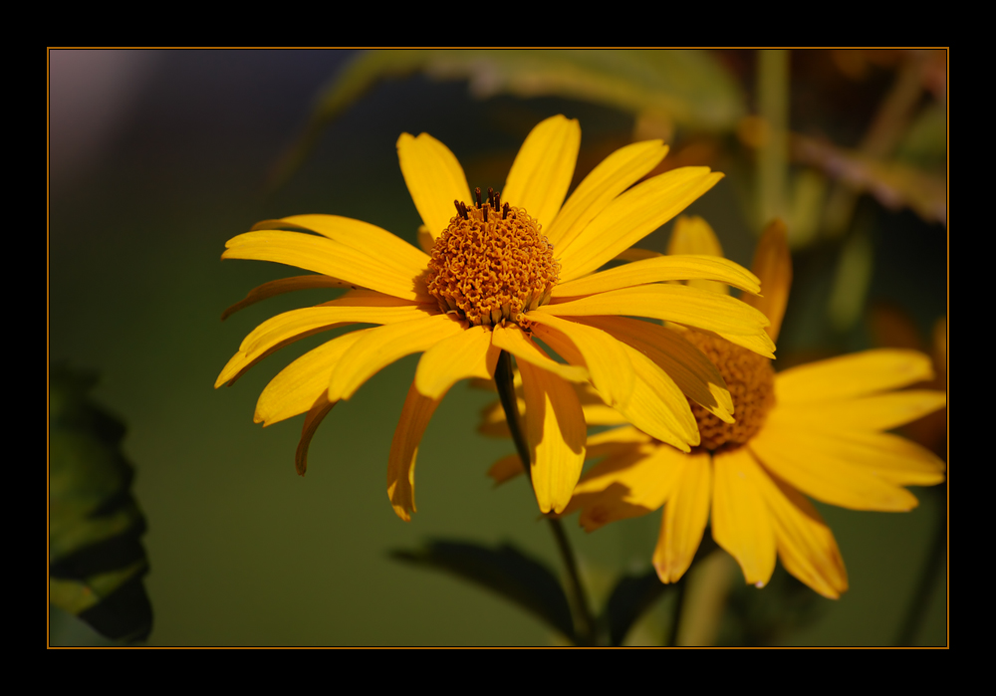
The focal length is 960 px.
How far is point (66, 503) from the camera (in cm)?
13.9
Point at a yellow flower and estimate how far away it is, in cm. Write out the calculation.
Position in the image: (502, 299)
Edge pixels: (231, 311), (757, 283)
Apparent size = sqrt((757 - 231)^2 + (311 - 283)^2) = 527 px
Physical size ≈ 6.7 cm
Distance from the camera = focal length * physical size / apparent size = 960 * 6.7 / 527 = 12.2 cm
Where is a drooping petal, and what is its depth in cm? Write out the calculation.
Position in the image: (677, 311)
Edge pixels: (534, 311), (767, 325)
Apparent size = sqrt((767 - 534)^2 + (325 - 311)^2) = 233 px
Physical size ≈ 2.7 cm
Distance from the camera = focal length * physical size / apparent size = 960 * 2.7 / 233 = 11.1 cm
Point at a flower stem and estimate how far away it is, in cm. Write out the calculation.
Position in the image: (553, 522)
Edge pixels: (499, 356), (593, 643)
Apparent size = sqrt((593 - 499)^2 + (643 - 356)^2) = 302 px
Physical size ≈ 3.9 cm
Distance from the camera = focal length * physical size / apparent size = 960 * 3.9 / 302 = 12.4 cm
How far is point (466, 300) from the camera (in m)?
0.122
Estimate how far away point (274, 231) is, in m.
0.120
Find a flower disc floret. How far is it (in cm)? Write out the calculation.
Position in the image: (491, 264)
Edge pixels: (427, 283), (552, 246)
Apparent size = sqrt((552 - 427)^2 + (283 - 246)^2) = 130 px
Physical size ≈ 1.7 cm
Distance from the camera = focal length * physical size / apparent size = 960 * 1.7 / 130 = 12.6 cm
